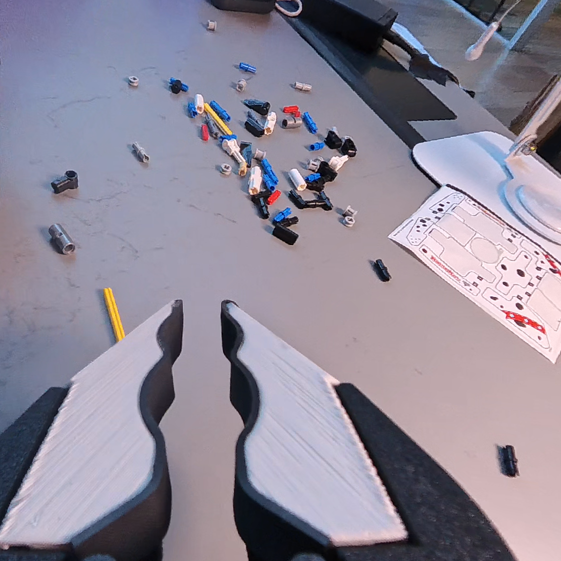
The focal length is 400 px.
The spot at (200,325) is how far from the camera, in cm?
~20.7 cm
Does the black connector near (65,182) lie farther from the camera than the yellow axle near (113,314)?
yes
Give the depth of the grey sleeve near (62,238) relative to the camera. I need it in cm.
~20.0 cm
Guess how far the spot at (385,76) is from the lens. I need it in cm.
~51.9 cm
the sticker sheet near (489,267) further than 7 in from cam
yes
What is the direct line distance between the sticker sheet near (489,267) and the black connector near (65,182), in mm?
~299 mm
